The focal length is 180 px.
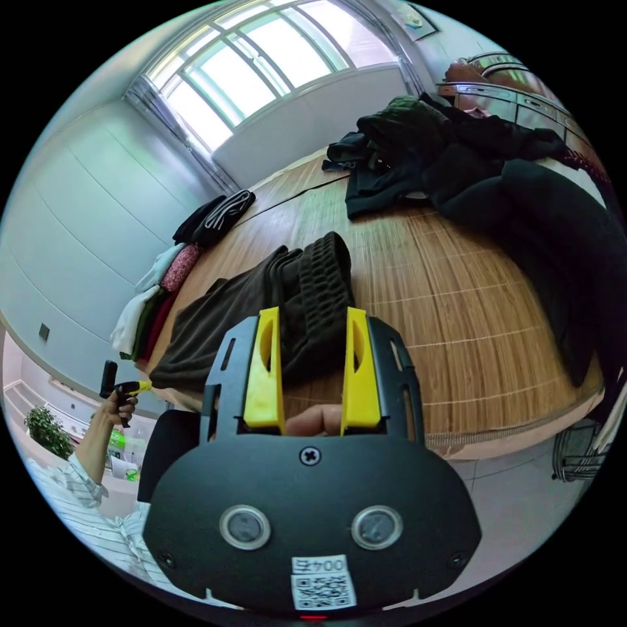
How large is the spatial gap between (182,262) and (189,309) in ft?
2.133

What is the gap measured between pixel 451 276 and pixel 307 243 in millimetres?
353

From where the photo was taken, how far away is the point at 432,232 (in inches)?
11.38

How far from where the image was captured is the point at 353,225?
41.2 centimetres

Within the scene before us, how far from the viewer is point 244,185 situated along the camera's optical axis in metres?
2.068

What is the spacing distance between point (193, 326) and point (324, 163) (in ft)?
2.919

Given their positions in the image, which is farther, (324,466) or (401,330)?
(401,330)

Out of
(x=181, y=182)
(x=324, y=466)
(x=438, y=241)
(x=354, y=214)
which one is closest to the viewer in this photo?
(x=324, y=466)

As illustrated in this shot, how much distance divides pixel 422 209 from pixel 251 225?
726 mm

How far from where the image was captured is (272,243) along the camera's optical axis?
1.823 ft

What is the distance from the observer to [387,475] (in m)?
0.039

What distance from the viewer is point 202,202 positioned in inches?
76.55

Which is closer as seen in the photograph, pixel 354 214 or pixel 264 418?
pixel 264 418

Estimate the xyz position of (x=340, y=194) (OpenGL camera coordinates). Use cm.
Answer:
(8.3, 41.3, -52.5)

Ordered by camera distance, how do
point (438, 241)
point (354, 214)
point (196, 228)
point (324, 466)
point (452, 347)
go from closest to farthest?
point (324, 466)
point (452, 347)
point (438, 241)
point (354, 214)
point (196, 228)

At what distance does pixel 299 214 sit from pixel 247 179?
2.259 meters

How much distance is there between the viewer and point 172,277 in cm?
87.1

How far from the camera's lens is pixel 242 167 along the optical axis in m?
1.809

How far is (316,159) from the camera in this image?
0.993 metres

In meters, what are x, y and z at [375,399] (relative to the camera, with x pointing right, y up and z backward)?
(0.024, -0.032, -0.067)

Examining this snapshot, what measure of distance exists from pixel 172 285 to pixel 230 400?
3.844 ft

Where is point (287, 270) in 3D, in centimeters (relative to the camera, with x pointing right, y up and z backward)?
(-4.8, 8.1, -29.8)
